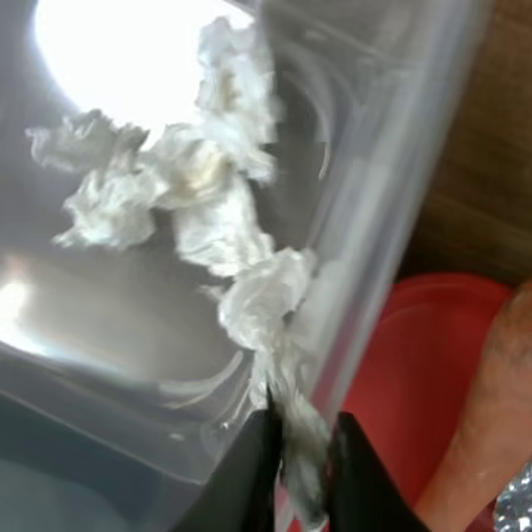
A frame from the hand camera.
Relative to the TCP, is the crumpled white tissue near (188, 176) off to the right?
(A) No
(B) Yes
A
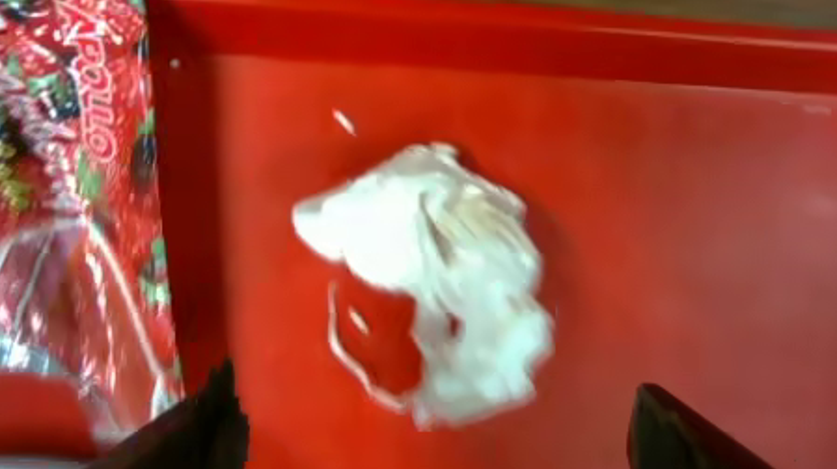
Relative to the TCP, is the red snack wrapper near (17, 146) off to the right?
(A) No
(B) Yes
A
